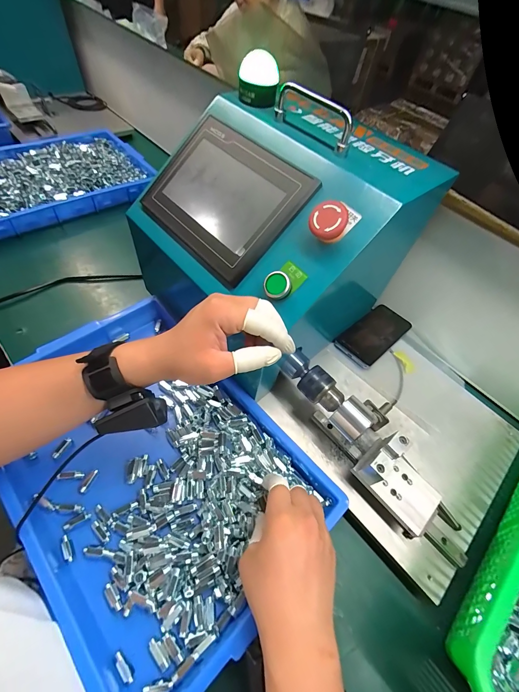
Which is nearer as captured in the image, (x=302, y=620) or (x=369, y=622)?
(x=302, y=620)

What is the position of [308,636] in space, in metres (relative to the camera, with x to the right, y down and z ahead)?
(0.038, 0.223, 0.228)

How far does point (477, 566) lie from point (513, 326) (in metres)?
0.364

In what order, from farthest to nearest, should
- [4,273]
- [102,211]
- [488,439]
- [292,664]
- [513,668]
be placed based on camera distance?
[102,211], [4,273], [488,439], [513,668], [292,664]

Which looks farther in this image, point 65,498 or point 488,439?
point 488,439

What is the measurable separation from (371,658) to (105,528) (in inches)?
12.57

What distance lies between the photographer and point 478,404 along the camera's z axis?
479mm

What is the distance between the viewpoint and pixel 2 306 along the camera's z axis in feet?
1.684

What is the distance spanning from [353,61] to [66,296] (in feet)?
7.043

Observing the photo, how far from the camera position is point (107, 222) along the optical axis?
2.227 ft

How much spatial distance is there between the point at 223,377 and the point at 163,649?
0.908ft

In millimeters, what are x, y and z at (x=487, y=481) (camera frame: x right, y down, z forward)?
(317, 188, 413)

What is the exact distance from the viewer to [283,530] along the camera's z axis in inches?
10.62

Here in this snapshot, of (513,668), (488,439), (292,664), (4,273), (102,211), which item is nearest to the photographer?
(292,664)

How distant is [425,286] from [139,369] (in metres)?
0.487

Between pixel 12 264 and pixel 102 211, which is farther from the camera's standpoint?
pixel 102 211

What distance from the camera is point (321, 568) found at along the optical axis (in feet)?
0.865

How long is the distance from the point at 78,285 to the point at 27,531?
40.2 cm

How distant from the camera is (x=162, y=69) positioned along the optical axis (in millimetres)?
846

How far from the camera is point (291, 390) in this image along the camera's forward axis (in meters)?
0.464

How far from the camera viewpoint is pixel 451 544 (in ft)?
1.158

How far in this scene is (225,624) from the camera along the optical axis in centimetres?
30.9

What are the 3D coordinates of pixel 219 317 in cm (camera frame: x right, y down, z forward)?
(-3.6, -2.5, 26.5)
